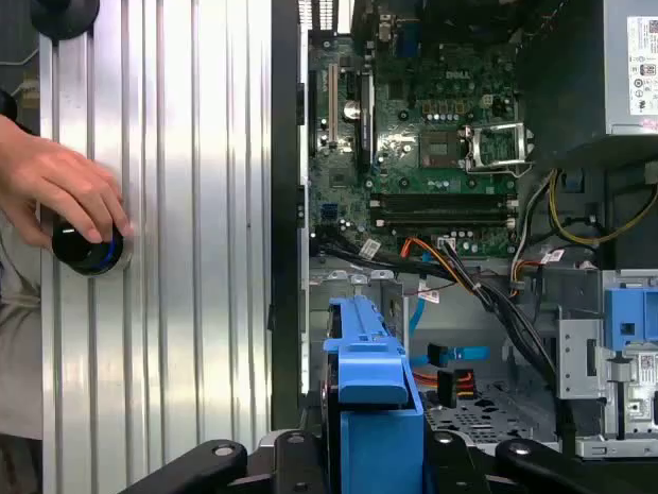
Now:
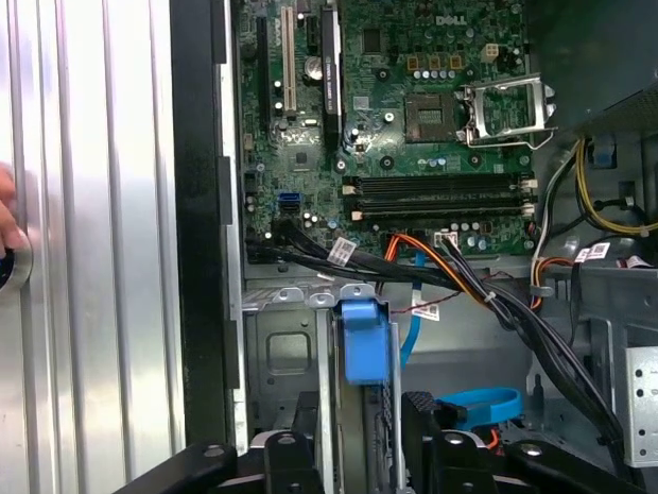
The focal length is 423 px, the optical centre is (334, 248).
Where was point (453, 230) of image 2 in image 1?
[452, 236]
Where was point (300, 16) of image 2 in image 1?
[343, 70]
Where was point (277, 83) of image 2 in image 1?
[323, 120]
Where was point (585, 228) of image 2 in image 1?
[555, 239]
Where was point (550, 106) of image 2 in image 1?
[529, 145]
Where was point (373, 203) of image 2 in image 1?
[392, 213]
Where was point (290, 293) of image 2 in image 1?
[339, 274]
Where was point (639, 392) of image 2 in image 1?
[567, 349]
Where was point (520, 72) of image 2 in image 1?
[510, 117]
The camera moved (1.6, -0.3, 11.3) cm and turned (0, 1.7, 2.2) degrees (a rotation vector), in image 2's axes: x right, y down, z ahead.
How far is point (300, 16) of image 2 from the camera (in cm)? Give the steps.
In image 1: (343, 70)
Lens distortion: small
Without the rotation = (343, 70) rotated by (0, -1.7, -2.2) degrees = (324, 70)
Shift in y = 70 - 16 = 54 px
Pixels from centre = 70 - 248 = -178 px
Depth = (focal length · move down - pixels from centre · move ahead) / shift = (423 · (-0.3) - (-178) · 11.3) / 54 = (-126.9 - (-2011.4)) / 54 = 1884.5 / 54 = 34.9 cm
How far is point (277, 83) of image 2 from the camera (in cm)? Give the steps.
In image 1: (323, 120)
Lens distortion: small
Without the rotation = (323, 120) rotated by (0, -1.7, -2.2) degrees = (306, 121)
Shift in y = 121 - 83 = 38 px
Pixels from centre = 121 - 248 = -127 px
Depth = (focal length · move down - pixels from centre · move ahead) / shift = (423 · (-0.3) - (-127) · 11.3) / 38 = (-126.9 - (-1435.1)) / 38 = 1308.2 / 38 = 34.4 cm
